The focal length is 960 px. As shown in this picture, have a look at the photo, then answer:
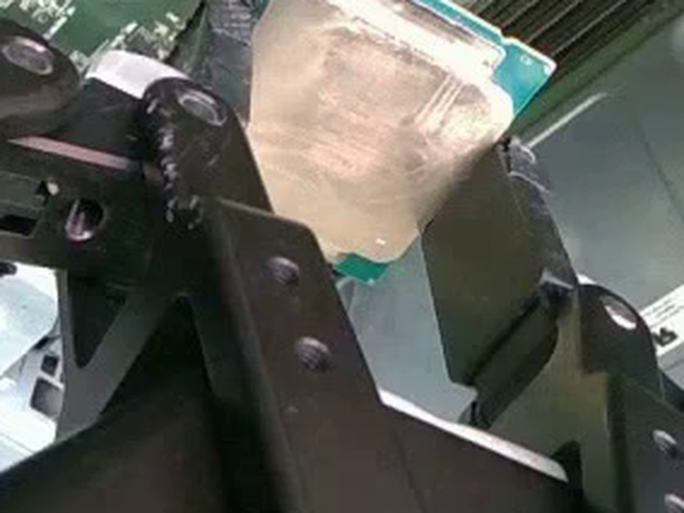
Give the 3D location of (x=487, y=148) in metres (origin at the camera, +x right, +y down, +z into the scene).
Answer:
(0.023, -0.017, 0.151)

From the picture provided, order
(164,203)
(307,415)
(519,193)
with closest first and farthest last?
1. (307,415)
2. (164,203)
3. (519,193)

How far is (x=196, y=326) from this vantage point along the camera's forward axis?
87mm

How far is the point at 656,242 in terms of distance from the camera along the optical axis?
26.8 centimetres

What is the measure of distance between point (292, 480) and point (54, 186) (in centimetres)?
5.2

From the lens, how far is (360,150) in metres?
0.15

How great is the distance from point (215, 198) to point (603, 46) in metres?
0.25

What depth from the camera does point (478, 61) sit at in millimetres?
146

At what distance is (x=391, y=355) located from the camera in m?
0.32

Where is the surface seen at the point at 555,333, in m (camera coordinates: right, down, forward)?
(0.026, 0.009, 0.121)

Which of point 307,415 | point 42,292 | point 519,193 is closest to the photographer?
point 307,415

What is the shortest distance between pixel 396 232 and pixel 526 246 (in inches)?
1.14

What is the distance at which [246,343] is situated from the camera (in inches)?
3.07

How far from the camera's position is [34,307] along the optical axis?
278 millimetres

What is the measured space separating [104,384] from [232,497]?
3.2 centimetres

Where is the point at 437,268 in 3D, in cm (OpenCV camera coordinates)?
(1.5, 0.2, 15.2)

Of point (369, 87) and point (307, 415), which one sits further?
point (369, 87)

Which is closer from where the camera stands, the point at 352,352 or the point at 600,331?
the point at 352,352

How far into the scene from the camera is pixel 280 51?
0.14 meters

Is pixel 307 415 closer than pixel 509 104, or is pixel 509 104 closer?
pixel 307 415

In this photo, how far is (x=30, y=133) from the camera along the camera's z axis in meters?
0.10

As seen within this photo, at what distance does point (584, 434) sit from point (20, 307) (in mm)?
214

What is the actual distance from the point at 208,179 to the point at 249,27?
4.6 cm
